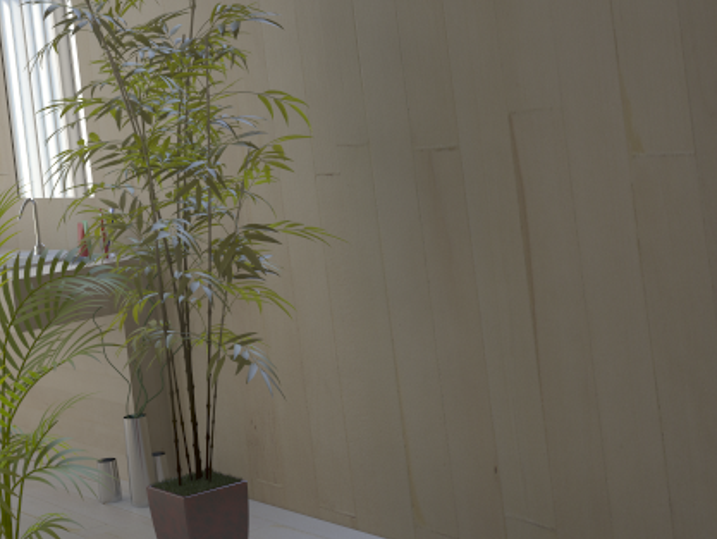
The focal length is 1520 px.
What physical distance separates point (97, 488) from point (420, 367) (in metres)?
1.61

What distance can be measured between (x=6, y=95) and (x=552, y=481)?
3066 millimetres

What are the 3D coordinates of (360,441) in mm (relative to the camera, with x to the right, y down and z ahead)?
(-1, 487, 4465)

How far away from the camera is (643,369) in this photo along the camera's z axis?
11.7ft

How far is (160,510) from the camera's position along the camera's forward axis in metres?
4.13

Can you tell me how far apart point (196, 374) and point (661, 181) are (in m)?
2.14

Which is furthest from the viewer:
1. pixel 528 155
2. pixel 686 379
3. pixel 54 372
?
pixel 54 372

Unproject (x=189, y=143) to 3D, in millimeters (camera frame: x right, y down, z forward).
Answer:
(-439, -327, 3956)

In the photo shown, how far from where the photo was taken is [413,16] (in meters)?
3.97

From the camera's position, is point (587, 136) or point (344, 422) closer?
point (587, 136)

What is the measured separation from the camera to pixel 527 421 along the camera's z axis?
12.8 ft

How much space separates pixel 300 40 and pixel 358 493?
1.32 m

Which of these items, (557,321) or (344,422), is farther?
(344,422)

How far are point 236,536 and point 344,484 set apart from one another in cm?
52

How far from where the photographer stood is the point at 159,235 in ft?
12.1

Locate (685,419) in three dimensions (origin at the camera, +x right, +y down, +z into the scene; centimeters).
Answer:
(70, 32, 350)

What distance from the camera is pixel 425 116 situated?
13.1 feet

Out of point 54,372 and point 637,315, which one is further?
point 54,372

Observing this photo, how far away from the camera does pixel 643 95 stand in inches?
135

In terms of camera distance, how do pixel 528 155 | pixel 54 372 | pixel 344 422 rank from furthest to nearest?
pixel 54 372, pixel 344 422, pixel 528 155

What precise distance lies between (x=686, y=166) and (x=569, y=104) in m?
0.35

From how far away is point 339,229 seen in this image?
4.37 metres

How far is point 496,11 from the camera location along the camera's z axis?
373cm
